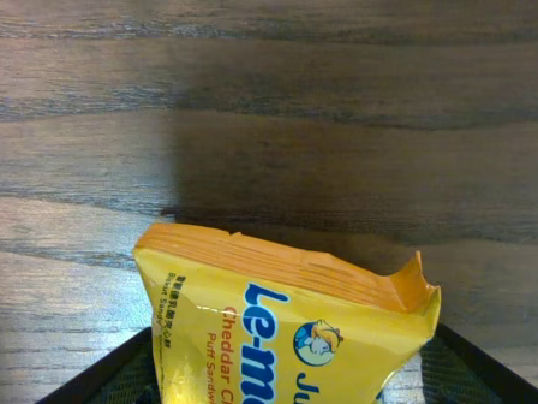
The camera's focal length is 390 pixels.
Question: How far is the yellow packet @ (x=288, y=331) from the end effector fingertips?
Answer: My estimate: 1.1 inches.

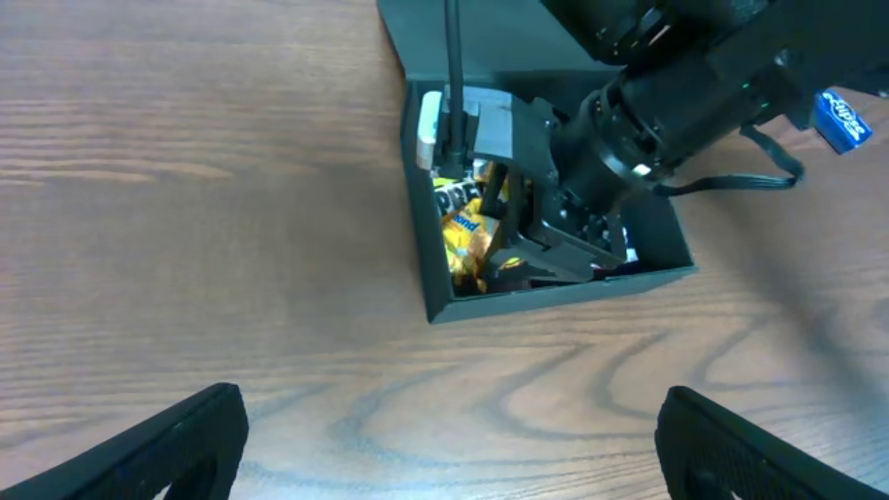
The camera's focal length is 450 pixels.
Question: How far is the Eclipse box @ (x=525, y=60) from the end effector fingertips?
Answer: My estimate: 14.3 inches.

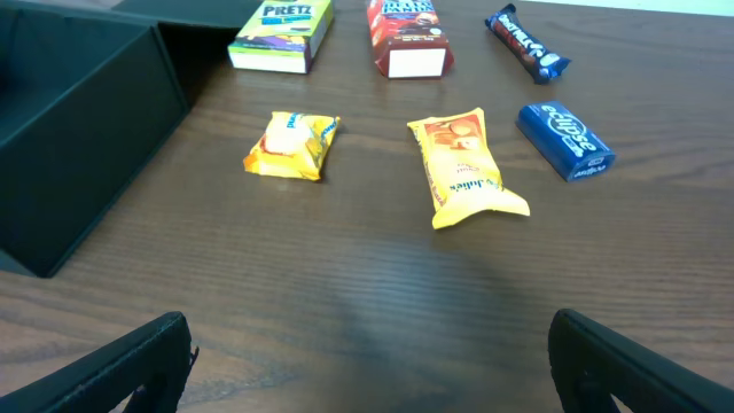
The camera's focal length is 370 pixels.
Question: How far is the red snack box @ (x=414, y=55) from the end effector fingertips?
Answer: My estimate: 12.9 inches.

